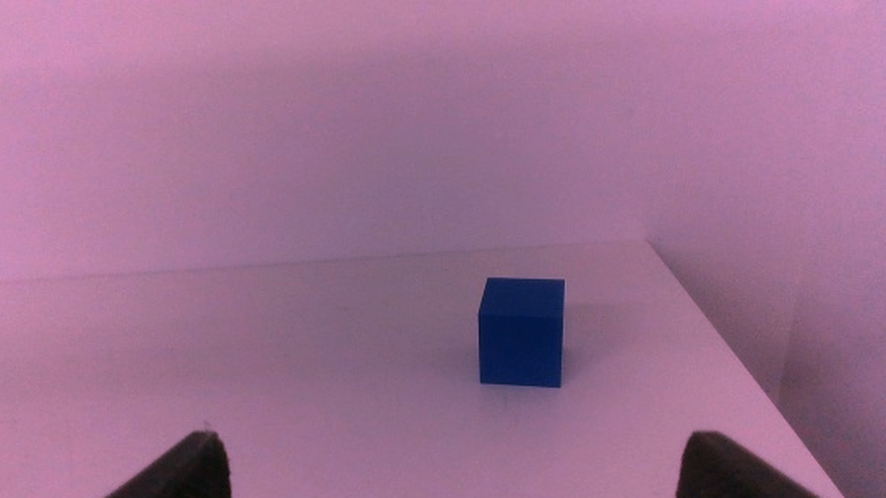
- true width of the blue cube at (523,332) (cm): 5.0
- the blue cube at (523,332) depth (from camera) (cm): 44.1
